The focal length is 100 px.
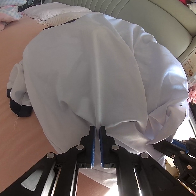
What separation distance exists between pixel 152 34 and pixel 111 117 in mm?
691

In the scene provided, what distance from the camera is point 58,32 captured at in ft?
0.477

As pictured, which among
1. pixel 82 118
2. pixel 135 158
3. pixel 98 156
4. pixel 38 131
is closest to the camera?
pixel 135 158

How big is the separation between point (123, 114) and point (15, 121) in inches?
8.19

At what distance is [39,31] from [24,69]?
0.394m

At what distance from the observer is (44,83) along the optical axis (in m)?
0.134

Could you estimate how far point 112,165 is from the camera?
61 mm

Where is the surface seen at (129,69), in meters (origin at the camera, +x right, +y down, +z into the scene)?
(0.045, -0.040, 0.125)

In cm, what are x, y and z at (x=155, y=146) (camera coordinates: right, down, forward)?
(9.1, 7.5, 11.7)

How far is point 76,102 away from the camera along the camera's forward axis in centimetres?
12.5

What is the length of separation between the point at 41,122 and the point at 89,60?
0.383 ft

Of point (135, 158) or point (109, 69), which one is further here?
point (109, 69)

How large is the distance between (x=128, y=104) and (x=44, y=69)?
0.139 m

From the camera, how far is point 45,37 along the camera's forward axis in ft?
0.483

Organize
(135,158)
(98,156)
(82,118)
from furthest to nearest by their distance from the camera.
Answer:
(82,118), (98,156), (135,158)

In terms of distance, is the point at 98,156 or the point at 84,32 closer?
the point at 98,156

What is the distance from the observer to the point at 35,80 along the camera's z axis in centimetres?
13.6

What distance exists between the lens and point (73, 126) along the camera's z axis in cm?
12.2

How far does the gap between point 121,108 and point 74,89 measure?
0.067m

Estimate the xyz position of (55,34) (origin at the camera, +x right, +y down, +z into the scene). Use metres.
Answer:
(-0.084, -0.129, 0.146)

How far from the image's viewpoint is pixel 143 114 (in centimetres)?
11.7

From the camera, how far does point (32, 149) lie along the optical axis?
0.131m

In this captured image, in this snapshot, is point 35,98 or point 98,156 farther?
point 35,98
